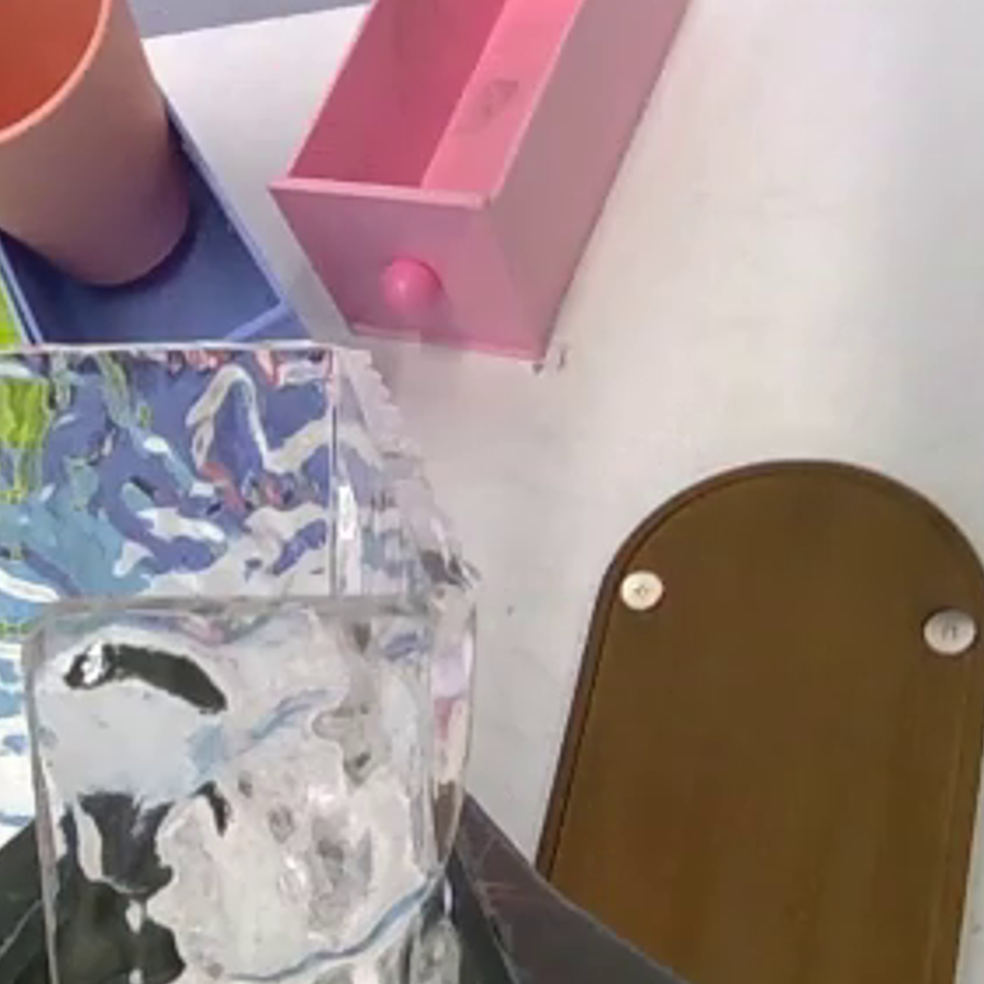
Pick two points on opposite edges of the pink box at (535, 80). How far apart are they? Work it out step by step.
Real size: about 9.7 cm
Endpoints: (369, 12), (635, 121)
Apparent size = sqrt((635 - 369)^2 + (121 - 12)^2) = 287 px
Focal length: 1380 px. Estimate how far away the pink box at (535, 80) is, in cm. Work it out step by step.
Depth = focal length * real size / apparent size = 1380 * 9.7 / 287 = 46.6 cm
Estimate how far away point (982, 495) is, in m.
0.381
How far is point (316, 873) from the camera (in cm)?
10.0
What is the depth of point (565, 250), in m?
0.450
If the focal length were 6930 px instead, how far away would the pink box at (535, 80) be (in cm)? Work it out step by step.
Depth = focal length * real size / apparent size = 6930 * 9.7 / 287 = 234.2 cm
